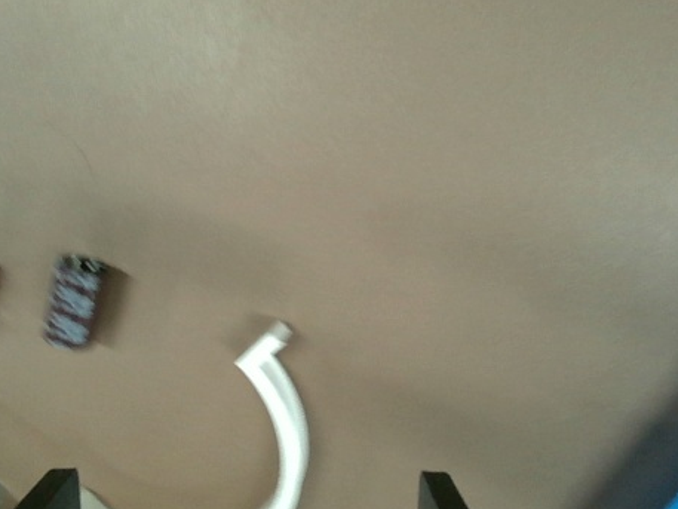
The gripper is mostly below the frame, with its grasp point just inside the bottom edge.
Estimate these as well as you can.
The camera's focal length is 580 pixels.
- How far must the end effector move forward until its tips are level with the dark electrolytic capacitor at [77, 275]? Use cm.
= 14.2
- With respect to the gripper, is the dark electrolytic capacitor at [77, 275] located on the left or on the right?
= left
